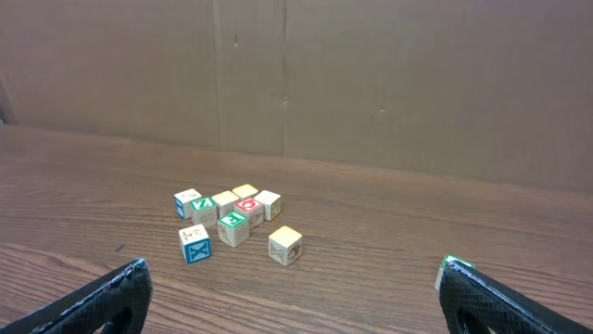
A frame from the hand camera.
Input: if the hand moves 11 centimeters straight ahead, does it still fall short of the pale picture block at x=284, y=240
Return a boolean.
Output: True
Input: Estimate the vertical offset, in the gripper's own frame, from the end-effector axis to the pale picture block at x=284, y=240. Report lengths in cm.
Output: Down: 15.4 centimeters
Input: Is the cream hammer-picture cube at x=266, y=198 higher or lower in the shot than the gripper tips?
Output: Higher
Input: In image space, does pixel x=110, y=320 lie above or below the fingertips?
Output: Below
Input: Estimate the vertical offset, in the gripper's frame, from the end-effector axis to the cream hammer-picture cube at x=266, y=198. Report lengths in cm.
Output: Down: 15.4 centimeters
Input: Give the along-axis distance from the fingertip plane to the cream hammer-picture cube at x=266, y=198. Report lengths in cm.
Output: 30.8 centimeters
